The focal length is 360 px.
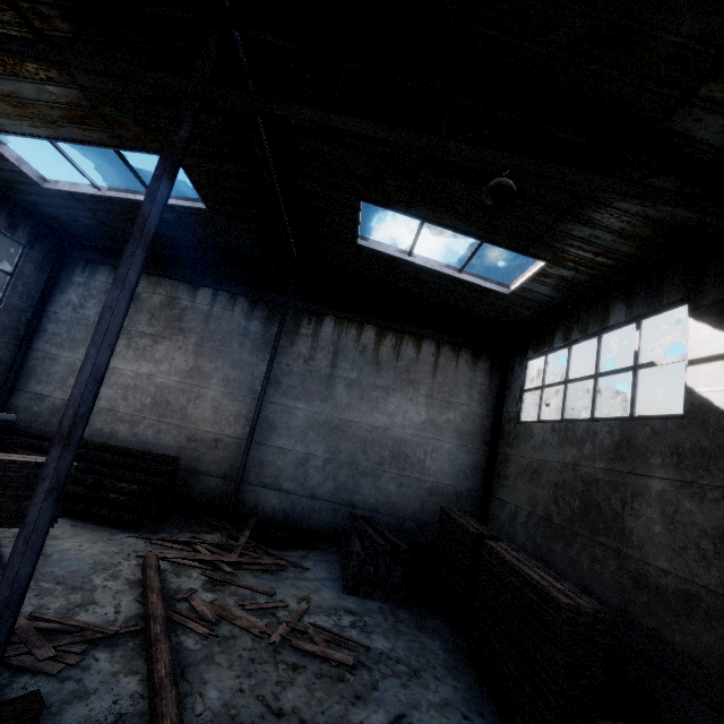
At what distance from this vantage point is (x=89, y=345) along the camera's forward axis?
12.9 ft

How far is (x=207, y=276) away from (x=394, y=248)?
6.89 metres

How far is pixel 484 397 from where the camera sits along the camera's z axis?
12.5 m

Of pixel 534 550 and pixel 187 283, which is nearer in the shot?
pixel 534 550

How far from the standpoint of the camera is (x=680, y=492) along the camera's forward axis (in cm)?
545

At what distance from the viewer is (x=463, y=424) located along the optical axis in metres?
12.3

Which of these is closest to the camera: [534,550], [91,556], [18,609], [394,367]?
[18,609]

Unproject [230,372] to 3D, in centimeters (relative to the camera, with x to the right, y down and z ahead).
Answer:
(-442, 36, 1215)

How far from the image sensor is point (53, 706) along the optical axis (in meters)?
3.88

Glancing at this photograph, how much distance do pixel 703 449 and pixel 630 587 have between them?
2574mm

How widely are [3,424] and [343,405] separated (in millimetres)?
8110

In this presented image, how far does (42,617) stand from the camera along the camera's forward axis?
5.07m

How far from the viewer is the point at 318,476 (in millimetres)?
11695

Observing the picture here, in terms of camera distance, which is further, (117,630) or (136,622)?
(136,622)

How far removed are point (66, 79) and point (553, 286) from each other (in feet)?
35.3

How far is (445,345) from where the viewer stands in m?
12.7

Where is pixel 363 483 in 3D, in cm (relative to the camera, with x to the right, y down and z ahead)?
(6, 394, 1173)

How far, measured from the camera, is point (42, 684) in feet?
13.5

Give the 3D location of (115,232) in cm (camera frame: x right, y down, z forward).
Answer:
(-812, -428, 1195)

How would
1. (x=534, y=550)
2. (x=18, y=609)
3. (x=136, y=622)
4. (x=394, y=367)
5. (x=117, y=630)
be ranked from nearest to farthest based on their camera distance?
(x=18, y=609), (x=117, y=630), (x=136, y=622), (x=534, y=550), (x=394, y=367)

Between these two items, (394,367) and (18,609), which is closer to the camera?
(18,609)

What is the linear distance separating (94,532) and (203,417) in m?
4.18

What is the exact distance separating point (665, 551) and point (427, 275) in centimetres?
784
